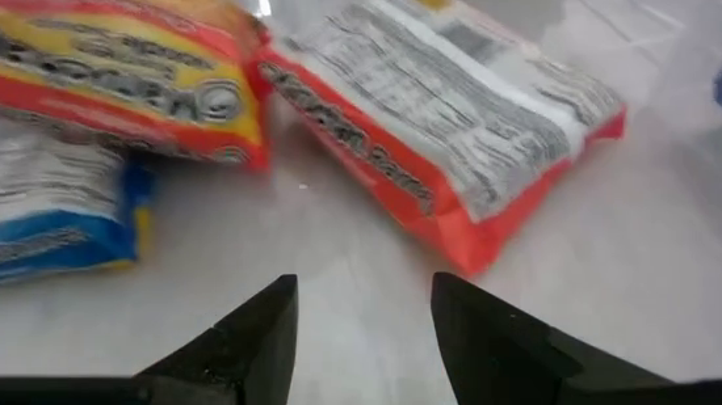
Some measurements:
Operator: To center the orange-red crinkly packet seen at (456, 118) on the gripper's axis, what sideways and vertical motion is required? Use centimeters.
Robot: right 4.1 cm / up 3.4 cm
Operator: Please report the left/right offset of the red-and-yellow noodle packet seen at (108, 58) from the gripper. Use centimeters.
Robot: left 9.2 cm
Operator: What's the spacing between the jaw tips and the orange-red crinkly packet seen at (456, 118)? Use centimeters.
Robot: around 9.0 cm
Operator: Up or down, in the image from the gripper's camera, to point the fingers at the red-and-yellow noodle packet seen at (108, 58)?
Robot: up
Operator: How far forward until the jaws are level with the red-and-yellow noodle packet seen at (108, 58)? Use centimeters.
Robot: around 7.5 cm
